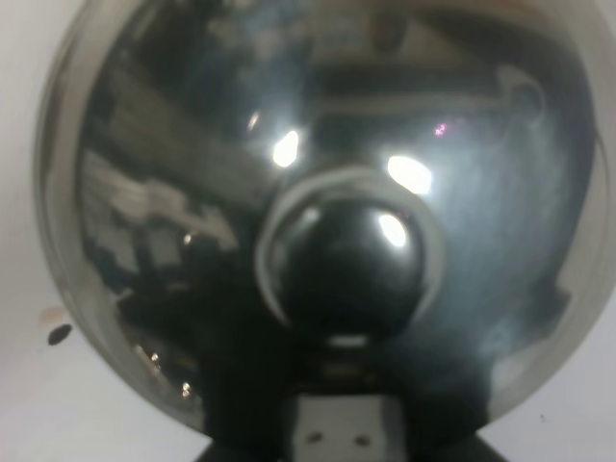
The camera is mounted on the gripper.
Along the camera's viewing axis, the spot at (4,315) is 0.22 m out.
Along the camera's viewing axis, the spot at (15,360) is 0.24 m out.
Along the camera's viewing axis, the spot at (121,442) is 0.31 m out.
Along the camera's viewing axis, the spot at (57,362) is 0.25 m out.
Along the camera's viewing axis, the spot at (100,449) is 0.30 m out.
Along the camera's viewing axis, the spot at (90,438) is 0.30 m out.
